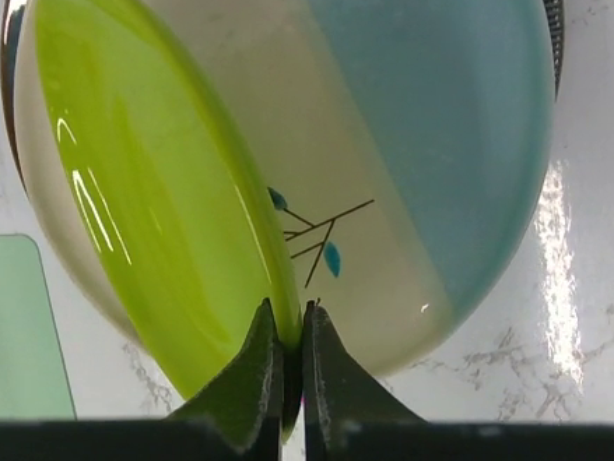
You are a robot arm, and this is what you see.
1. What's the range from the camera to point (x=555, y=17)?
18.1 centimeters
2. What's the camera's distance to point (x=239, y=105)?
19.9 centimeters
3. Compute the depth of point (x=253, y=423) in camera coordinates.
7.4 centimeters
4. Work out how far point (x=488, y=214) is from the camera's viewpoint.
17.5 centimeters
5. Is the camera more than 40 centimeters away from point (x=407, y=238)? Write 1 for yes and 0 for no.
0
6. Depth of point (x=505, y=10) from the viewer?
16.5 centimeters
